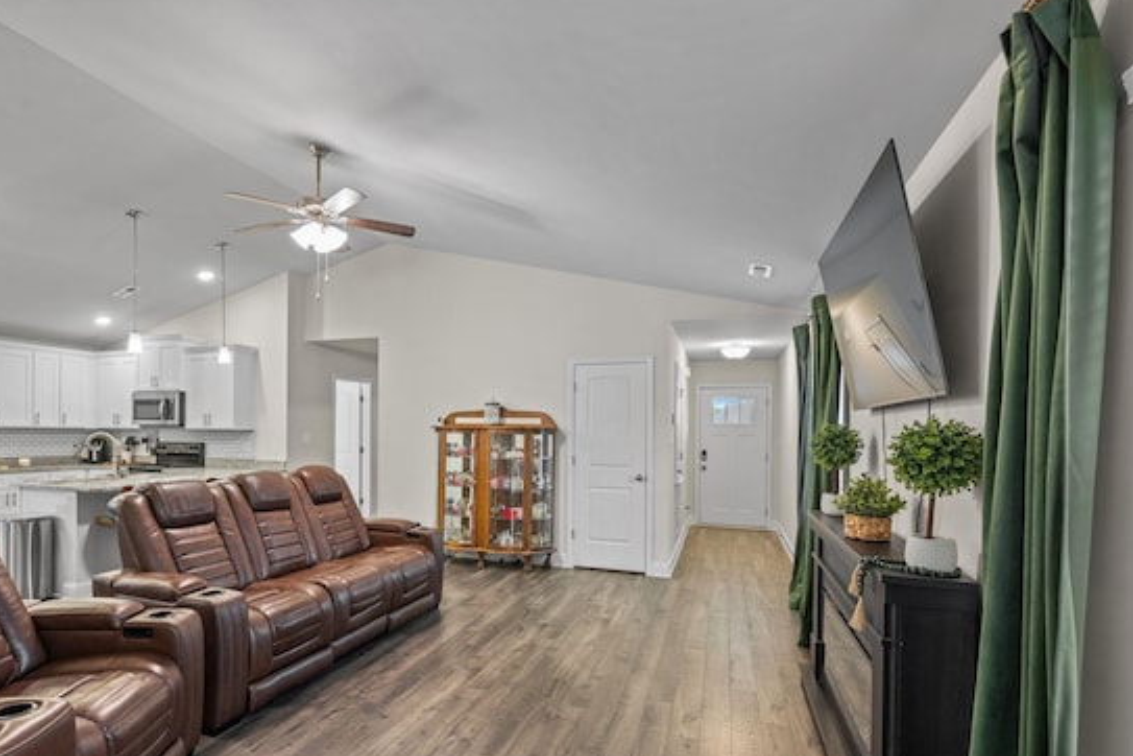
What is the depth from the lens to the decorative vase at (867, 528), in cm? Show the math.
Edge pixels: (843, 526), (892, 530)
Physical size across the line of sight ≈ 19.1 cm
Size in the image = √((892 − 843)² + (530 − 526)²) = 49 px
Focal length ≈ 640 px
Depth = focal length × physical size / size in the image = 640 × 19.1 / 49 = 249.5 cm
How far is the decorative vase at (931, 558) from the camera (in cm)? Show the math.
Edge pixels: (904, 555), (957, 555)
Physical size across the line of sight ≈ 16.0 cm
Size in the image = 957 − 904 = 53 px
Depth = focal length × physical size / size in the image = 640 × 16.0 / 53 = 193.2 cm
